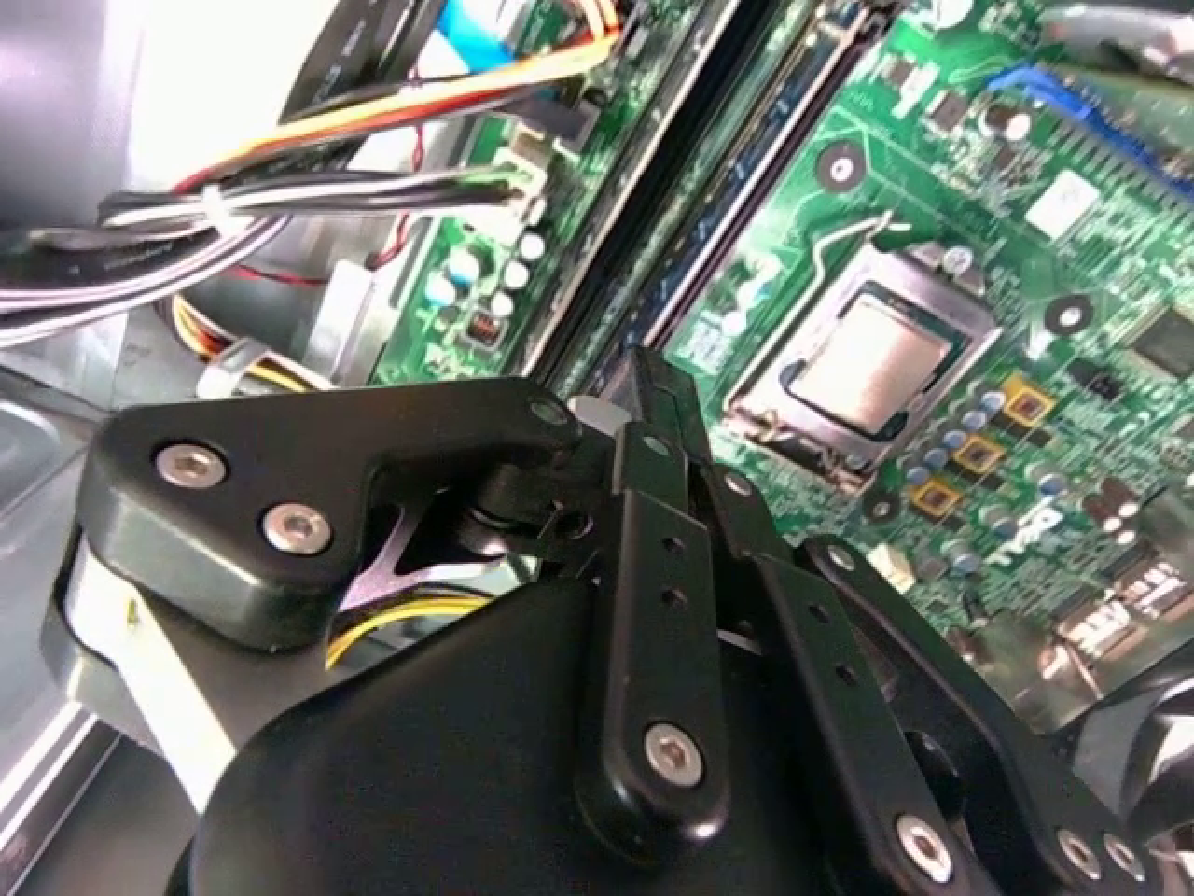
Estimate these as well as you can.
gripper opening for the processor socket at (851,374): 6.5 centimeters
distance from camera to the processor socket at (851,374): 20.0 centimeters
